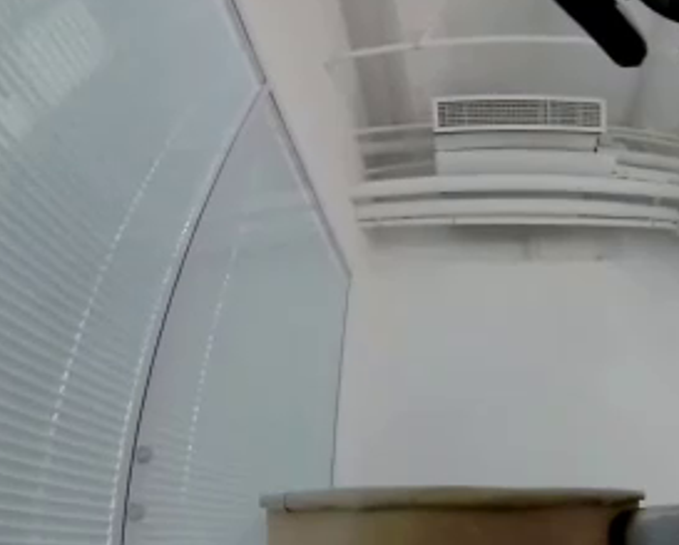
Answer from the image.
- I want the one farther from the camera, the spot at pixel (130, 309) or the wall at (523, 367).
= wall at (523, 367)
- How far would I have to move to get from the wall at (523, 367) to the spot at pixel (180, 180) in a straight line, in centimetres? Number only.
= 167.4
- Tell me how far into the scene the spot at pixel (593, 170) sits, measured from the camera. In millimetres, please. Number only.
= 1745
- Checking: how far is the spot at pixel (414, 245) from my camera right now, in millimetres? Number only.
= 2444
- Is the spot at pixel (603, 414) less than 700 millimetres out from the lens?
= No
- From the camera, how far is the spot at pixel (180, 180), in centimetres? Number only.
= 90.1
